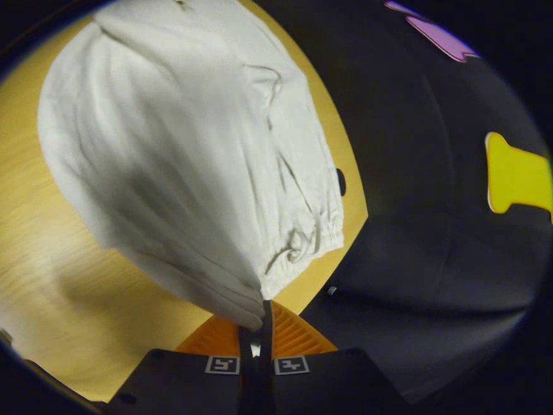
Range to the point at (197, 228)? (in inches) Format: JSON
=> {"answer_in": 5}
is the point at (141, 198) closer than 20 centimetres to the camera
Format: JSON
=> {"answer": true}
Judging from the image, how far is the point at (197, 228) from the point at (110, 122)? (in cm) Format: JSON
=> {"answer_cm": 11}
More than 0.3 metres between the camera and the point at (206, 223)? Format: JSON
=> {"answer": false}
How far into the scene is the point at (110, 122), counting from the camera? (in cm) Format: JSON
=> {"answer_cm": 9}
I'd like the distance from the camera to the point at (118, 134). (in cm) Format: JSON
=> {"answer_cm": 10}
